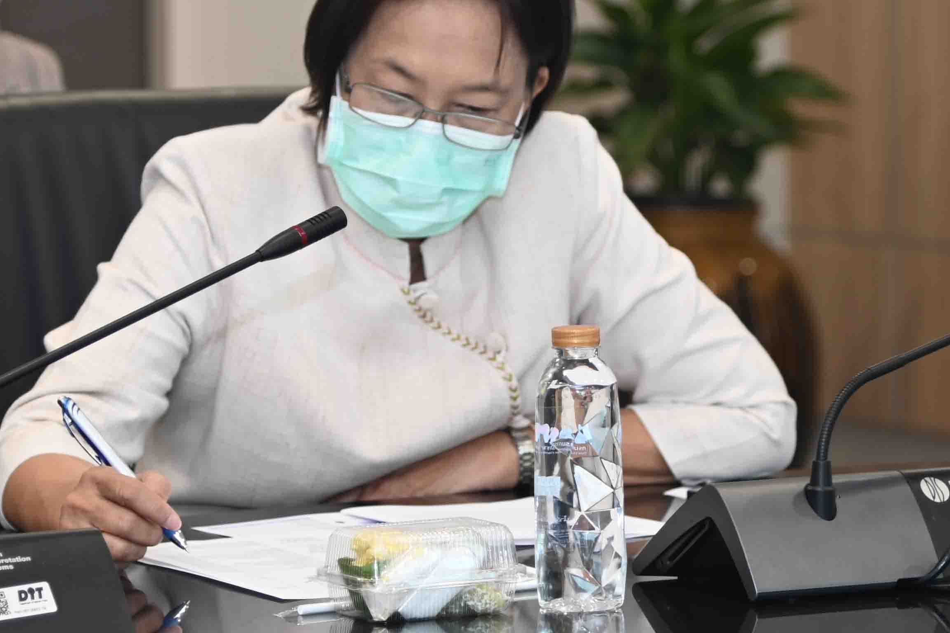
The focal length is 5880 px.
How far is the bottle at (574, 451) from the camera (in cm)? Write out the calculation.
Endpoints: (576, 326), (583, 612)
Real span ≈ 18.0 cm
Apparent span = √((583 − 576)² + (612 − 326)²) = 286 px
Depth = focal length × real span / apparent span = 5880 × 18.0 / 286 = 370.1 cm
